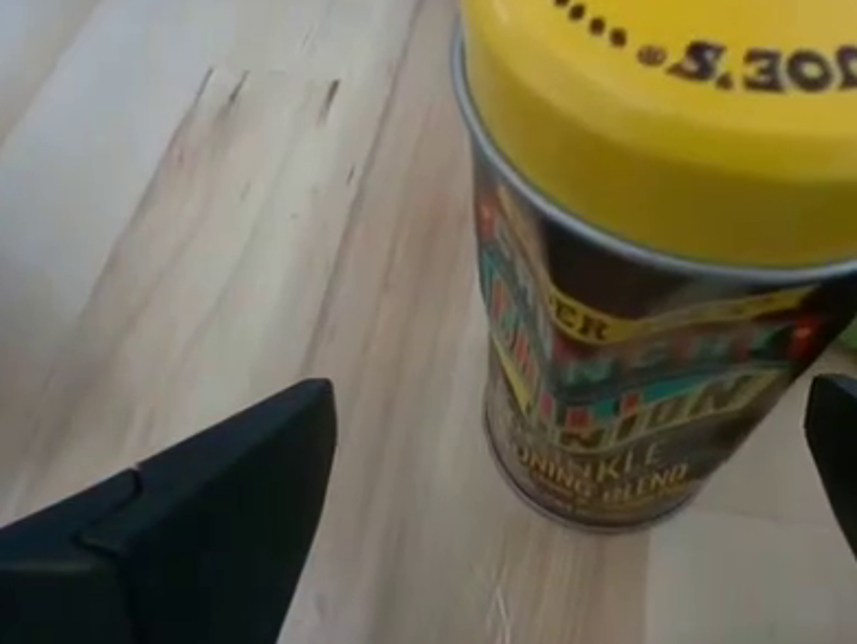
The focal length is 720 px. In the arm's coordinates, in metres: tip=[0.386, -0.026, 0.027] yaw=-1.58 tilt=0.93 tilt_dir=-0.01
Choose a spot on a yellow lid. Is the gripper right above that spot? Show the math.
Yellow lid: pixel (735, 170)
Spot straight below the gripper: (585, 410)
Gap right in the picture ≈ 0.004 m
Gap up in the picture ≈ -0.011 m (measured parallel to the ground, though from here the point appears above the landing spot)
Picture right, in the arm's axes = (cos(yaw), sin(yaw)) = (cos(-1.58), sin(-1.58)) = (-0.009, -1.000)
Picture up, in the arm's axes = (-sin(yaw), cos(yaw)) = (1.000, -0.009)
Move = gap right × picture right + gap up × picture up = 0.004 × (-0.009, -1.000) + (-0.011) × (1.000, -0.009) = (-0.011, -0.004) m
New position = tip + move = (0.386, -0.026) + (-0.011, -0.004) = (0.375, -0.030) m
Length of the move = √((-0.011)² + (-0.004)²) = 0.012 m
Lined up (within 0.02 m)? 0.012 < 0.02, so yes
